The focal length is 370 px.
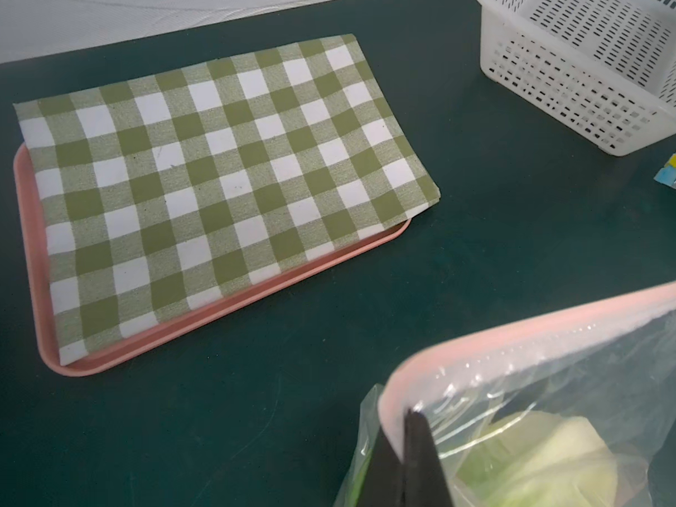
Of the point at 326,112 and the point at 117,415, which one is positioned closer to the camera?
the point at 117,415

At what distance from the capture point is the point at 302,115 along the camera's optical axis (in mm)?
385

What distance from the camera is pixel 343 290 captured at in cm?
32.9

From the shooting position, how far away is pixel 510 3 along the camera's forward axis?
403 millimetres

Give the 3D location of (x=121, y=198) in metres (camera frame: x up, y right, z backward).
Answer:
(0.046, -0.180, -0.356)

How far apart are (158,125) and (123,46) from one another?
4.47 inches

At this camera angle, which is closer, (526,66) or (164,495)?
(164,495)

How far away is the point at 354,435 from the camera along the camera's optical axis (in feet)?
0.963

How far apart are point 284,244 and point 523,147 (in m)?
0.267

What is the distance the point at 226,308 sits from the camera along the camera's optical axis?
1.045ft

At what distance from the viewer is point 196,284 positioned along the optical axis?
32.3cm

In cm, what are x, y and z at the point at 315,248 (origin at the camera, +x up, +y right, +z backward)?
(0.5, -1.6, -32.9)

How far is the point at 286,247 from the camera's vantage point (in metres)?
0.332

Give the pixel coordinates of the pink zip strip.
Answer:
(569, 324)

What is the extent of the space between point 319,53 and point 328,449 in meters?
0.358

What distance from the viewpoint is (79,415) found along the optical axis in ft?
1.008

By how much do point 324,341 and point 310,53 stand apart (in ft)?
0.937

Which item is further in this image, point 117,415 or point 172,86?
point 172,86
